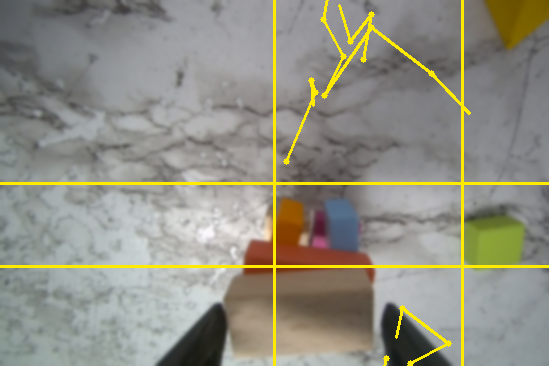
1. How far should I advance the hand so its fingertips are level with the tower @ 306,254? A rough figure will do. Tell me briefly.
About 2 cm along the axis.
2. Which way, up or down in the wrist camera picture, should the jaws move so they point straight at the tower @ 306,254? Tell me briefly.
In the picture, up.
